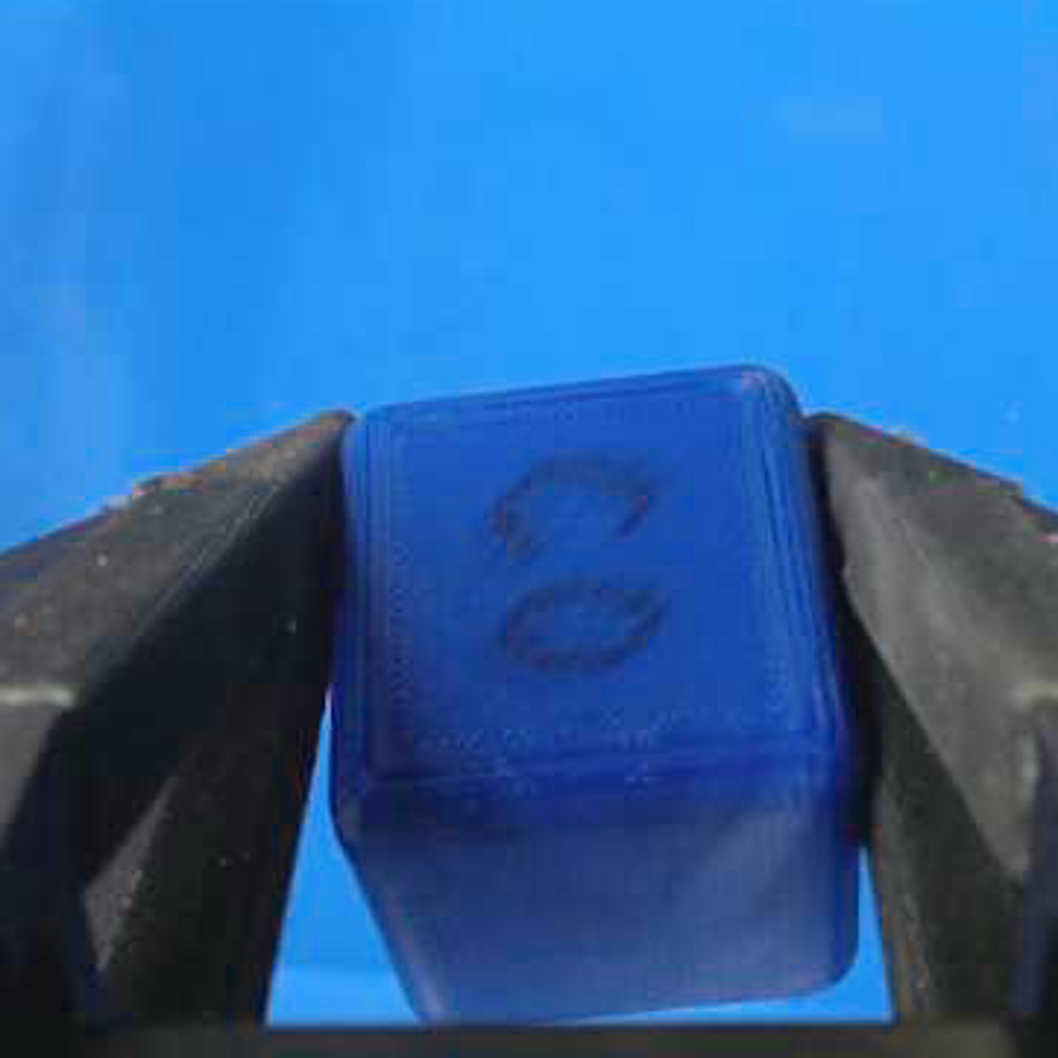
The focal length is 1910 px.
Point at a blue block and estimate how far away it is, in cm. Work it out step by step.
Location: (596, 748)
Edge pixels: (335, 728), (839, 672)
Span in the image = √((839 − 335)² + (728 − 672)²) = 507 px
Physical span ≈ 3.5 cm
Depth = focal length × physical span ÷ span in the image = 1910 × 3.5 ÷ 507 = 13.2 cm
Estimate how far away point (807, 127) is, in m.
0.48
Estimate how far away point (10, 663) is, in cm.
9.4
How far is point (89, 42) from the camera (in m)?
0.48
